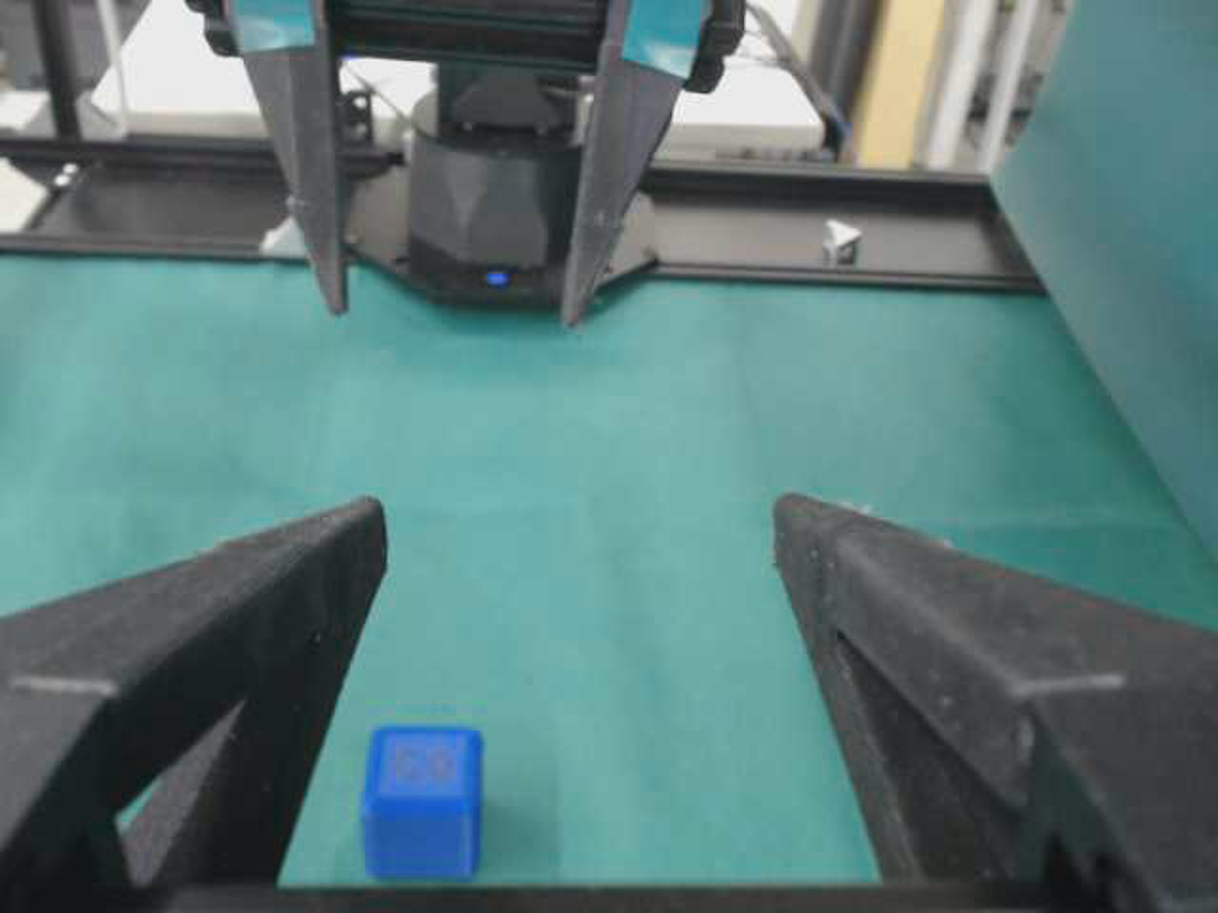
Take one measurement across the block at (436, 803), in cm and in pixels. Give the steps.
True size ≈ 3.8 cm
Opposite edges: (362, 803), (480, 803)
Apparent size = 480 − 362 = 118 px
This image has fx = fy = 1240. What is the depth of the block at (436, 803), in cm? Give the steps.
Depth = focal length × true size ÷ apparent size = 1240 × 3.8 ÷ 118 = 39.9 cm
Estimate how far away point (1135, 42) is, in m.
0.706
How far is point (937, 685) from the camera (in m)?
0.107
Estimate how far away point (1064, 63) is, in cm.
78.6
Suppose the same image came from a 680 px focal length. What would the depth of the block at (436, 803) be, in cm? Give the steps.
Depth = focal length × true size ÷ apparent size = 680 × 3.8 ÷ 118 = 21.9 cm
